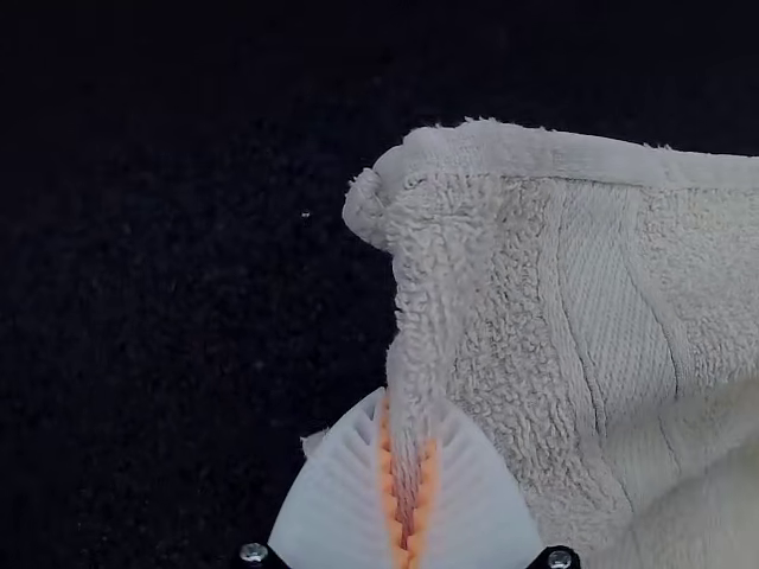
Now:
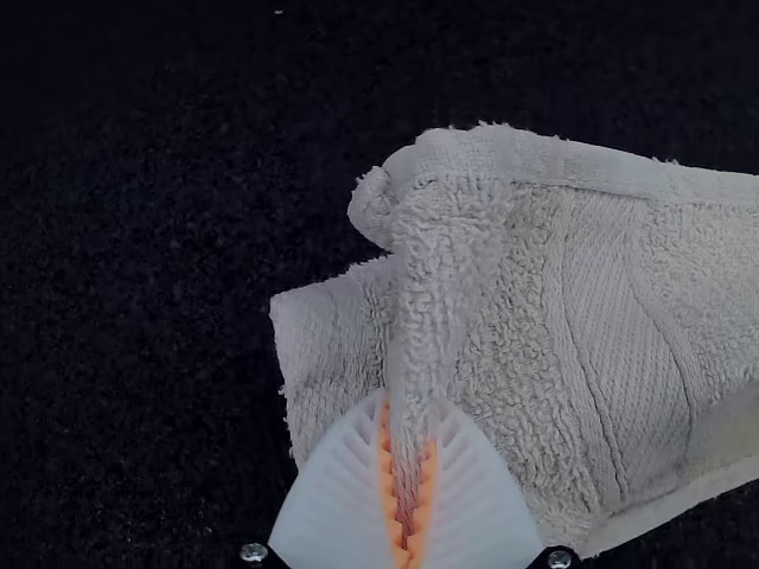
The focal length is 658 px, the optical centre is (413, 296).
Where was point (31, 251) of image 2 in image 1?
[72, 482]
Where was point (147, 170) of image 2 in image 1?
[183, 409]
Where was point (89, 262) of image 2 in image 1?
[136, 502]
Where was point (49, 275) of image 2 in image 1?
[96, 509]
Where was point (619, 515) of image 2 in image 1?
out of view
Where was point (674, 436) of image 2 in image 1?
out of view
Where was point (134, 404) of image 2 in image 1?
out of view
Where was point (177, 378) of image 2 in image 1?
out of view
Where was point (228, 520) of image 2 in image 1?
out of view
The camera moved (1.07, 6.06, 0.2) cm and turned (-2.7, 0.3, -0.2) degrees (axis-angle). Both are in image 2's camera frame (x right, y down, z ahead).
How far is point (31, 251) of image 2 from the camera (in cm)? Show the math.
Same point in image 1: (72, 482)
Lens distortion: too large to triangulate
Depth ≈ 16.2 cm
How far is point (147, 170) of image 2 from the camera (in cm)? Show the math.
Same point in image 1: (183, 409)
Lens distortion: too large to triangulate
Depth ≈ 17.3 cm
